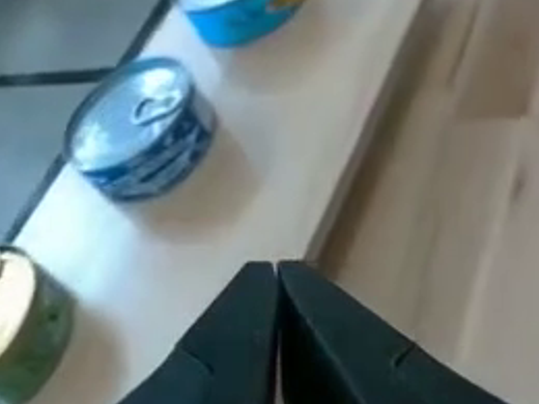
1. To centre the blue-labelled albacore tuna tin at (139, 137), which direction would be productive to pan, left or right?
left
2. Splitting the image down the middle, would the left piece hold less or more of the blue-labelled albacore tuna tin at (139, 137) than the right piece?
more
